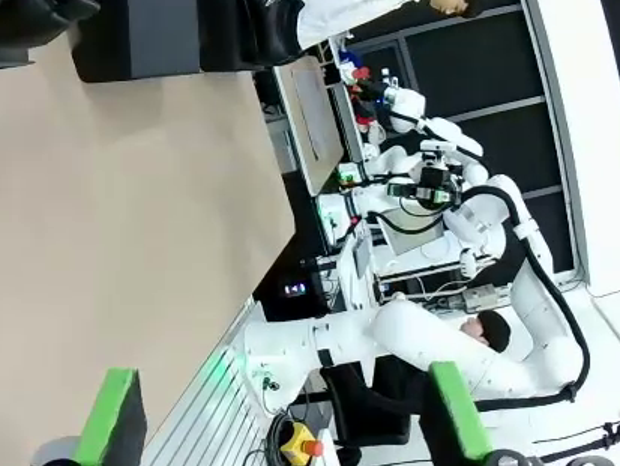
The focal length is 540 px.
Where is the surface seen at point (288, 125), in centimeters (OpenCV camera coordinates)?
(-8.0, -41.7, 208.7)

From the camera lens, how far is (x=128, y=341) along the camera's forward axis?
0.525 m

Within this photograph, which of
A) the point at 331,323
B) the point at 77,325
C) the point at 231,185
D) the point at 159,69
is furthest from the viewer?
the point at 331,323

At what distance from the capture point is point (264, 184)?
112.7 centimetres

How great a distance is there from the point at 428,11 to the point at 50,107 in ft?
14.059

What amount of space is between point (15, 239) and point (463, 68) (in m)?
4.386

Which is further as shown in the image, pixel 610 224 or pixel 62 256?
pixel 610 224

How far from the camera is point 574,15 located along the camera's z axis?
3.695m

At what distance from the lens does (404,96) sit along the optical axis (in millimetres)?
2124

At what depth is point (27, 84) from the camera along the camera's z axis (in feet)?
1.458

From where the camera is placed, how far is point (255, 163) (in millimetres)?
1097

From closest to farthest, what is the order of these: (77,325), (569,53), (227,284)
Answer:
(77,325) < (227,284) < (569,53)

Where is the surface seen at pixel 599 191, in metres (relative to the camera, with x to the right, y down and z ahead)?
(2.339, -0.328, 3.964)

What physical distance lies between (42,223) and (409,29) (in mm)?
4334

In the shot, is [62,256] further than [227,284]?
No

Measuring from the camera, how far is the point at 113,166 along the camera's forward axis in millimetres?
568

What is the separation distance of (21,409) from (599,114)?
441.9 cm

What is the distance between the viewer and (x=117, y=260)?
0.541m

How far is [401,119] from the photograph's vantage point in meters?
2.142

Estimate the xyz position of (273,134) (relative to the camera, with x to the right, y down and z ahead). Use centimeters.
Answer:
(-14.2, -39.2, 214.6)

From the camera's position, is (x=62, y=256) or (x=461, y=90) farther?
(x=461, y=90)

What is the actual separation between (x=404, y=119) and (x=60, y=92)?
178.0cm

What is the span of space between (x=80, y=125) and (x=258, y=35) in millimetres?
489
